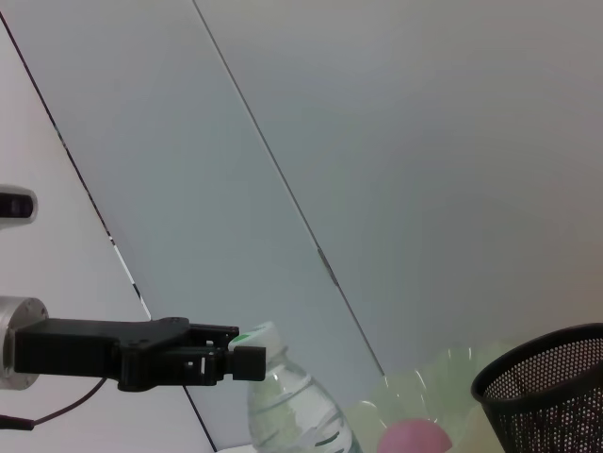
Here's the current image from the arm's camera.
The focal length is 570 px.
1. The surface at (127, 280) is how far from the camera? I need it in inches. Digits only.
36.2
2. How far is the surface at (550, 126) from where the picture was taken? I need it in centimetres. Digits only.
45.3
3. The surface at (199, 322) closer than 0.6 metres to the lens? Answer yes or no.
No.
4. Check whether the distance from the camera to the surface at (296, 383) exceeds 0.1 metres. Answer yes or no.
Yes.
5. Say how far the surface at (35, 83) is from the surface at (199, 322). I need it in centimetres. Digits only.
47.6
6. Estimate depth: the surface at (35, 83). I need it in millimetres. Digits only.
933
